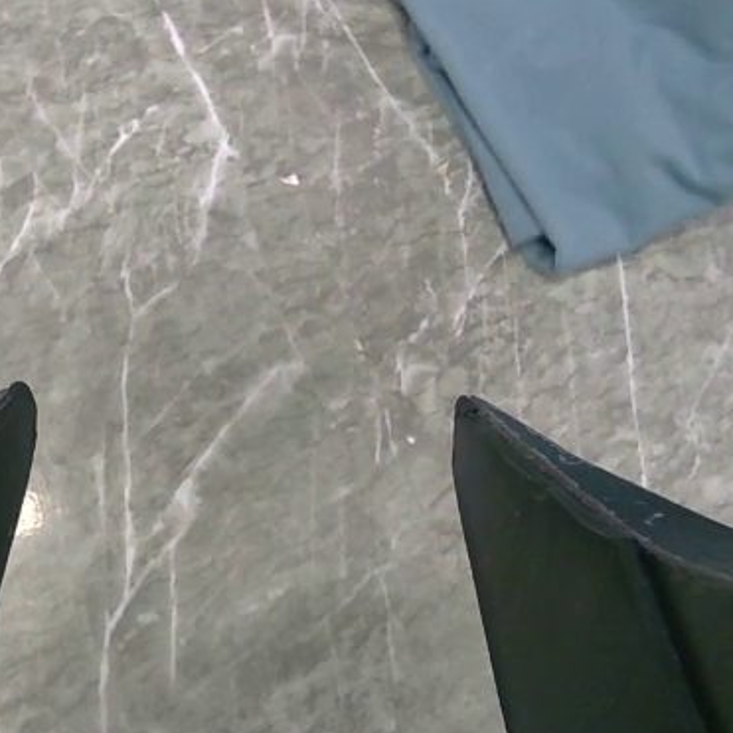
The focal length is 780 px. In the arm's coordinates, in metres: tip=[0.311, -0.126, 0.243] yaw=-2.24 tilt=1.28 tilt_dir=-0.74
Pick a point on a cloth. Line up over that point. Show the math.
Cloth: pixel (658, 28)
Where the gripper would land: (139, 542)
Gap right in the image ≈ 0.283 m
Gap up in the image ≈ 0.304 m
Image right, in the arm's axes = (cos(yaw), sin(yaw)) = (cos(-2.24), sin(-2.24)) = (-0.620, -0.784)
Image up, in the arm's axes = (-sin(yaw), cos(yaw)) = (0.784, -0.620)
Move = gap right × image right + gap up × image up = 0.283 × (-0.620, -0.784) + 0.304 × (0.784, -0.620) = (0.063, -0.410) m
Target = tip + move = (0.311, -0.126) + (0.063, -0.410) = (0.374, -0.536) m
Length of the move = √(0.063² + (-0.410)²) = 0.415 m
Lined up to begin with (within 0.02 m)? 0.415 ≥ 0.02, so no
